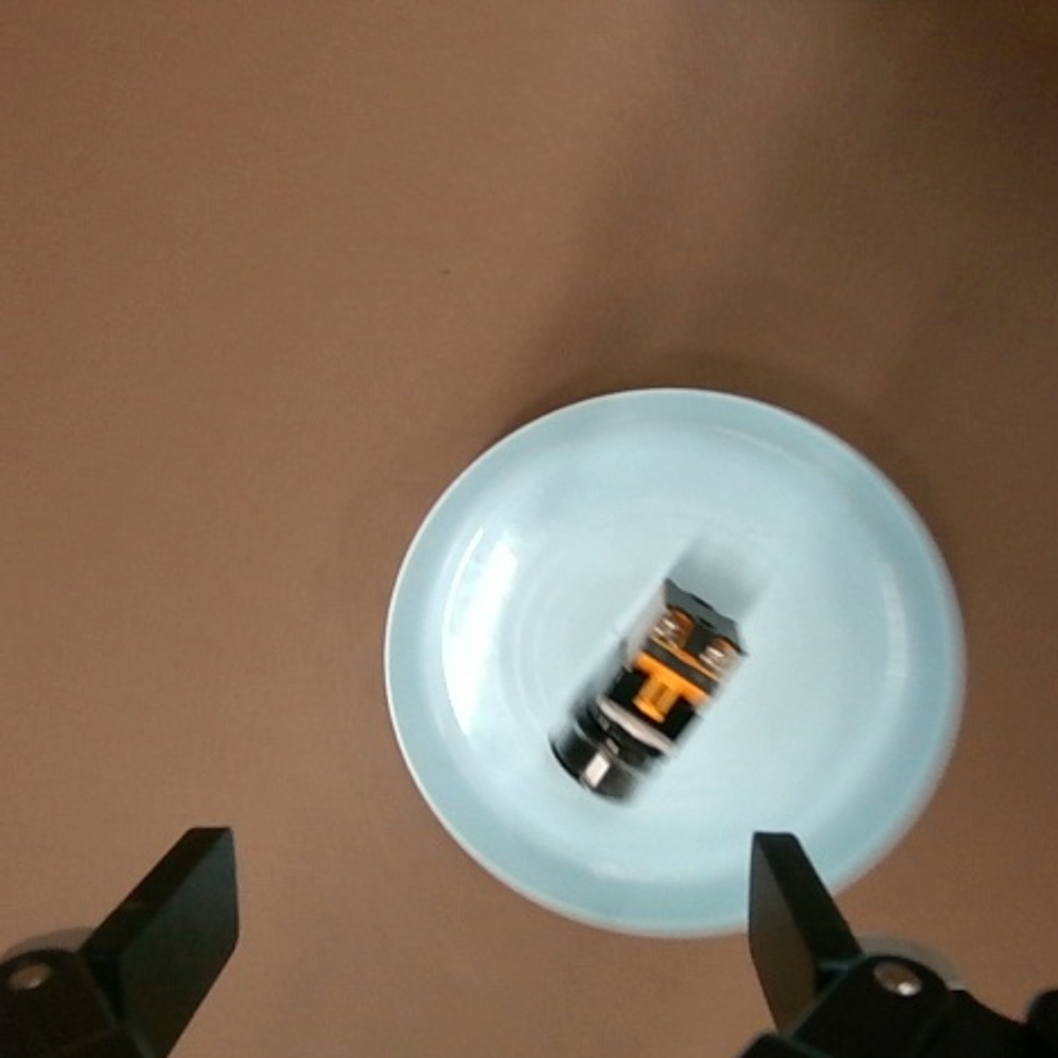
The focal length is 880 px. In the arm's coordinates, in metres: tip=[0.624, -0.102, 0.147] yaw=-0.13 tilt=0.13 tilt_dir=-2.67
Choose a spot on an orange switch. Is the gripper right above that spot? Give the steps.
Orange switch: at (648, 689)
Going straight down, the gripper lands at: (562, 667)
Offset right in the picture ≈ 0.029 m
Offset up in the picture ≈ 0.003 m
Picture right, in the arm's axes = (cos(yaw), sin(yaw)) = (cos(-0.13), sin(-0.13)) = (0.992, -0.130)
Picture up, in the arm's axes = (-sin(yaw), cos(yaw)) = (0.130, 0.992)
Move = offset right · picture right + offset up · picture up = 0.029 · (0.992, -0.130) + 0.003 · (0.130, 0.992) = (0.029, -0.001) m
New position = tip + move = (0.624, -0.102) + (0.029, -0.001) = (0.653, -0.103) m
Distance to move = √(0.029² + (-0.001)²) = 0.029 m
Lined up (within 0.02 m)? 0.029 ≥ 0.02, so no
